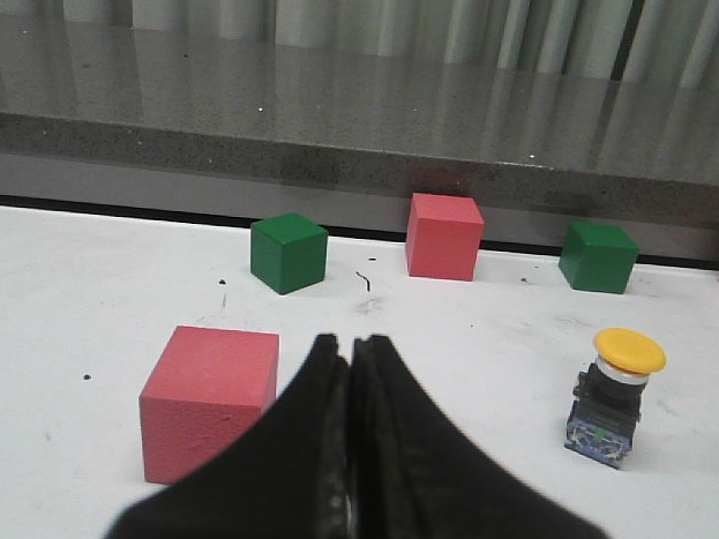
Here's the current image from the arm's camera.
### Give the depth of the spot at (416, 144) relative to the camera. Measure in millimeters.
570mm

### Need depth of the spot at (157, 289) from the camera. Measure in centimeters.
46.3cm

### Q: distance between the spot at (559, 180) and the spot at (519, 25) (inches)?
25.7in

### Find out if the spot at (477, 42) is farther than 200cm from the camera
no

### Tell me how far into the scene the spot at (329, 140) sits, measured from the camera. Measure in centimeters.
55.6cm

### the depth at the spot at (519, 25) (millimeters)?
1071mm

